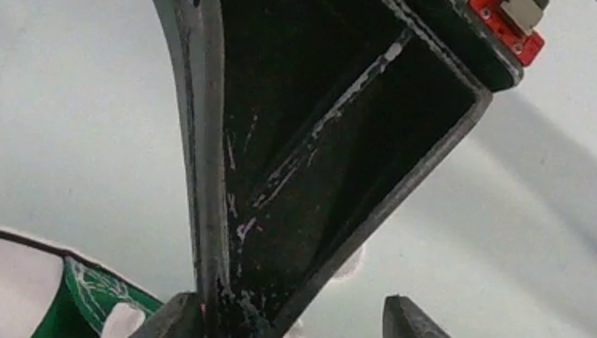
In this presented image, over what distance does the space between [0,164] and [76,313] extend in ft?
0.293

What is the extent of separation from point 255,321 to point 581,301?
0.297 meters

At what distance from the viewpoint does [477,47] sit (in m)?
0.143

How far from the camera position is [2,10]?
12.06 inches

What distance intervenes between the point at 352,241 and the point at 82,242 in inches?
6.02

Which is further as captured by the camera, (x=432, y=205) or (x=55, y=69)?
(x=432, y=205)

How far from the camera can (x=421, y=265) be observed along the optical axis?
0.343m

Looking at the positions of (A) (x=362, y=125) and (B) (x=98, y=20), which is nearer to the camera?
(A) (x=362, y=125)

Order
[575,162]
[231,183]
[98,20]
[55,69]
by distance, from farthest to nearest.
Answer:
[575,162], [98,20], [55,69], [231,183]

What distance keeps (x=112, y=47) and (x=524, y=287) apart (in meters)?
0.245

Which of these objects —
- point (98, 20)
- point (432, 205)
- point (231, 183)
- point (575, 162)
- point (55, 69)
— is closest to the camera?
point (231, 183)

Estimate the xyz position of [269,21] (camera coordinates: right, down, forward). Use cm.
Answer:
(-0.6, -3.0, 14.7)

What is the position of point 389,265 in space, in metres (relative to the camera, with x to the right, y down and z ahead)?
(0.045, 0.047, 0.334)

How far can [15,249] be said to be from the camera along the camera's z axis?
218 millimetres

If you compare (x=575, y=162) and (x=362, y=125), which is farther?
(x=575, y=162)

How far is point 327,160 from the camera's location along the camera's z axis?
0.494 feet

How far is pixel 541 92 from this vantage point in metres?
0.468

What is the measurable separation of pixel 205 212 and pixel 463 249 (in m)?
0.246

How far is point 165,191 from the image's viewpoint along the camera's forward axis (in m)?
0.297

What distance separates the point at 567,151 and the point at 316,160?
1.135 feet

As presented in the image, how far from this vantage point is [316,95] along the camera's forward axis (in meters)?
0.150

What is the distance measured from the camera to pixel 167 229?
28.9cm

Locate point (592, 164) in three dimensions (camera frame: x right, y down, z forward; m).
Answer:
(0.195, -0.003, 0.455)
